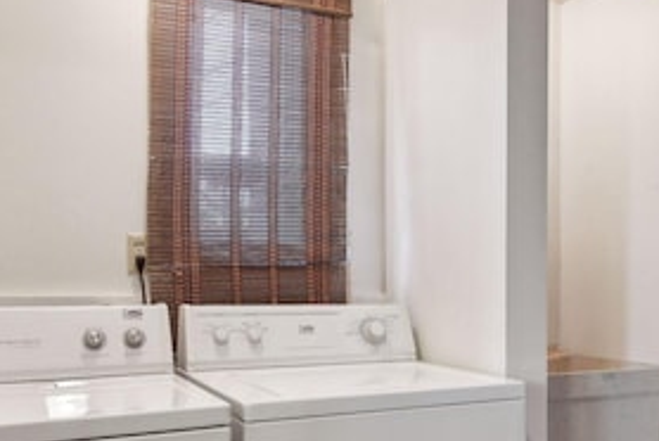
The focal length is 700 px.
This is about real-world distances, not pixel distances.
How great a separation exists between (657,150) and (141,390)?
1679 millimetres

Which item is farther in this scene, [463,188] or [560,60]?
[560,60]

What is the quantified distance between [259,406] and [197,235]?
0.93m

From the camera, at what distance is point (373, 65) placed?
241 centimetres

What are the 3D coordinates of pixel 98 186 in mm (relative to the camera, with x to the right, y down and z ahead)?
(-640, -82, 2072)

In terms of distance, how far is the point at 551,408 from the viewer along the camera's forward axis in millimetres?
1893

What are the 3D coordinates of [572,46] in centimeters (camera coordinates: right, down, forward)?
(90, -63, 261)

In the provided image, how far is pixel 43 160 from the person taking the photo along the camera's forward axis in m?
2.03

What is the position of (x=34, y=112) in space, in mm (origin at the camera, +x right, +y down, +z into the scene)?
(-785, -274, 2033)

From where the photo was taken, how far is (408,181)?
7.17 feet

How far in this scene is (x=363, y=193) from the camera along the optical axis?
234 centimetres

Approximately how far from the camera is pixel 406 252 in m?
2.17

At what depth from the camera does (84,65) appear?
82.6 inches

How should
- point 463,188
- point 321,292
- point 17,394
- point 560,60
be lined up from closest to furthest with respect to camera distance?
point 17,394 → point 463,188 → point 321,292 → point 560,60

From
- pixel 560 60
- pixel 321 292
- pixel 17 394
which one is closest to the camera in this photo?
pixel 17 394

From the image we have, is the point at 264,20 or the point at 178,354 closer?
the point at 178,354

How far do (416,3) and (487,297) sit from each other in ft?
3.16

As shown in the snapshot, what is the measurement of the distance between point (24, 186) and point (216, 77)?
620mm

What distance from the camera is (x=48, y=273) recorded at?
1.99 metres

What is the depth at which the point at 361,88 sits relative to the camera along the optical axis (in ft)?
7.82

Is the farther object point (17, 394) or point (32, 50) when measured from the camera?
point (32, 50)

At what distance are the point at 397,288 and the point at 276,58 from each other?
0.80m

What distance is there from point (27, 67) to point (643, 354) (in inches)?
78.7
